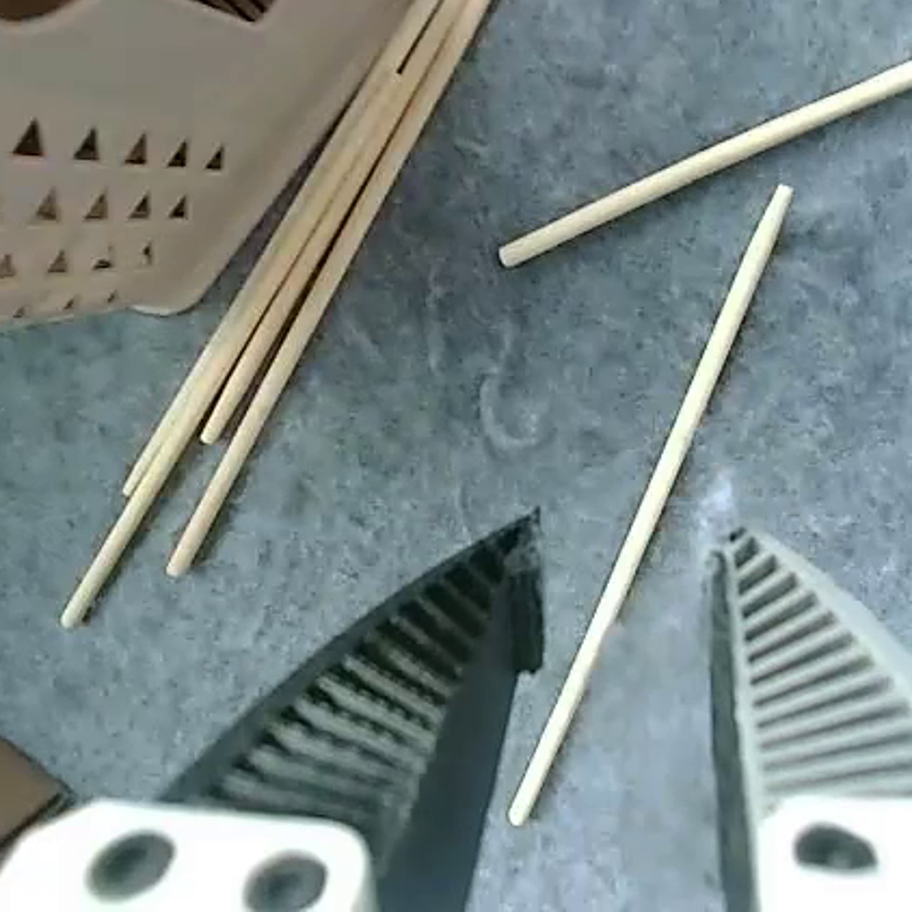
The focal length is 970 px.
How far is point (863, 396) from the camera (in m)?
0.244
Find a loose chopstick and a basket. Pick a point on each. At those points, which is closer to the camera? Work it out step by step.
Loose chopstick: at (677, 444), depth ≈ 25.2 cm
Basket: at (78, 180), depth ≈ 19.6 cm
Compare the depths: 19.6 < 25.2
Closer: basket
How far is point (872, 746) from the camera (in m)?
0.087
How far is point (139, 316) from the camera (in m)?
0.281
